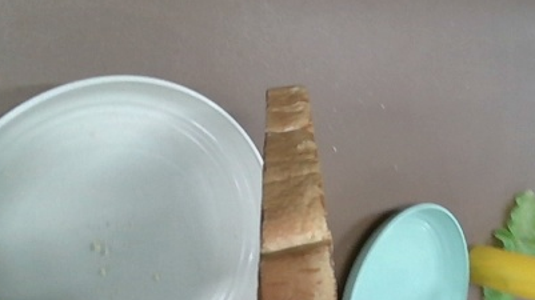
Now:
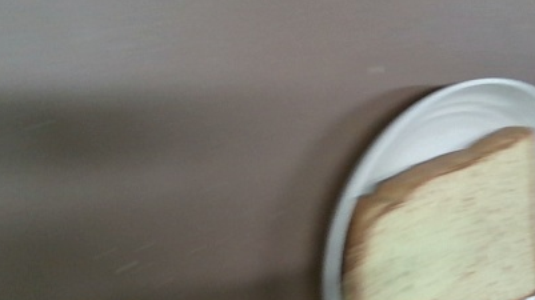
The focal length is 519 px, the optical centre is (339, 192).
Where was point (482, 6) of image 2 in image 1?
[133, 12]
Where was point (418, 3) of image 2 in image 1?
[48, 4]
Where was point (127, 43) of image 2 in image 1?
out of view
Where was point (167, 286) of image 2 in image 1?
out of view
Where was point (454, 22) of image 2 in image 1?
[99, 26]
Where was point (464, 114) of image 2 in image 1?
[118, 118]
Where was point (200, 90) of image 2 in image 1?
out of view
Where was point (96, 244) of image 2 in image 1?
out of view
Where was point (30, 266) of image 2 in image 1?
out of view
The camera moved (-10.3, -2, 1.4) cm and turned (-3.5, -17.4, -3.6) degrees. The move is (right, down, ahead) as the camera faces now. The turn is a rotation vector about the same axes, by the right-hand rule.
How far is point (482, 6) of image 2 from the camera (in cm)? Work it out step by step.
Match in image 1: (133, 12)
Lens distortion: small
Corrected for the turn = (133, 12) rotated by (3.5, 17.4, 3.6) degrees = (310, -19)
Parallax in x = 310 − 482 = -172 px
Pixels from centre = 310 − 339 = -29 px
Depth = (focal length × move right − pixels from centre × move ahead) / parallax = (519 × (-10.3) − (-29) × 1.4) / (-172) = (-5345.7 − (-40.6)) / (-172) = -5305.1 / (-172) = 30.8 cm
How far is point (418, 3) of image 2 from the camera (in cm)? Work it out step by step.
Match in image 1: (48, 4)
Lens distortion: small
Corrected for the turn = (48, 4) rotated by (3.5, 17.4, 3.6) degrees = (237, -22)
Parallax in x = 237 − 418 = -181 px
Pixels from centre = 237 − 339 = -102 px
Depth = (focal length × move right − pixels from centre × move ahead) / parallax = (519 × (-10.3) − (-102) × 1.4) / (-181) = (-5345.7 − (-142.8)) / (-181) = -5202.9 / (-181) = 28.7 cm
